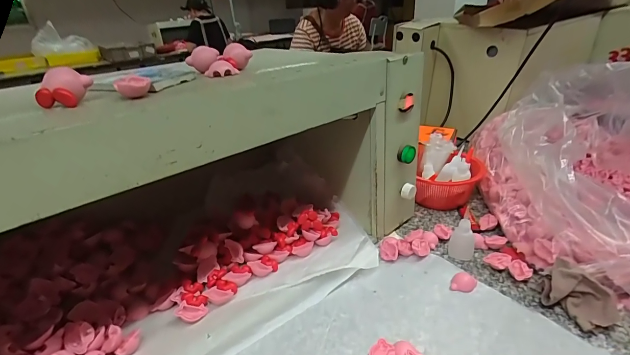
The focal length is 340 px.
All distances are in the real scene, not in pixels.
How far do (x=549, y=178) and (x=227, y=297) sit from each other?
0.486 m

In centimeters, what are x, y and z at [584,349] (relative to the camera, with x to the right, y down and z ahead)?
(30.1, 19.2, 37.9)

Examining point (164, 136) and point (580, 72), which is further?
point (580, 72)

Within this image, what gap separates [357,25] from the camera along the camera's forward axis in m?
1.450

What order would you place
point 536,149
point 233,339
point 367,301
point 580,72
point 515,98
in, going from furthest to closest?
point 515,98 → point 580,72 → point 536,149 → point 367,301 → point 233,339

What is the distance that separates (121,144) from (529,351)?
0.465 metres

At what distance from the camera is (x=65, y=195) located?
247 millimetres

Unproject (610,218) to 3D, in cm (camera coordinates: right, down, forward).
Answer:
(38.2, 5.2, 43.7)

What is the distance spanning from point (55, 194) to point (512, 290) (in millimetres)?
523

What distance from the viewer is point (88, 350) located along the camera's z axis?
14.33 inches

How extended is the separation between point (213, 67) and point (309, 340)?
1.104 ft

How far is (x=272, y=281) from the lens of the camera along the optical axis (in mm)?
465

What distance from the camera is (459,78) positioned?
2.898 feet

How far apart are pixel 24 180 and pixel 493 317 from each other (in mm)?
495

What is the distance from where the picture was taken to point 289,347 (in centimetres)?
40.5

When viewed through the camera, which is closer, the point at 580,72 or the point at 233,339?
the point at 233,339

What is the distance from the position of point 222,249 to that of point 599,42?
1.359m

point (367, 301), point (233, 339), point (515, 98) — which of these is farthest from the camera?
point (515, 98)

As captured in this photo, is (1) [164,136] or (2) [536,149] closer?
(1) [164,136]

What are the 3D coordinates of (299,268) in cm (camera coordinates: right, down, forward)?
(-2.2, 13.0, 48.6)

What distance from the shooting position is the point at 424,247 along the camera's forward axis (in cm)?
54.0

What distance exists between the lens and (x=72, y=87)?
0.280m

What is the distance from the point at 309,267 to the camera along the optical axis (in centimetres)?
48.1
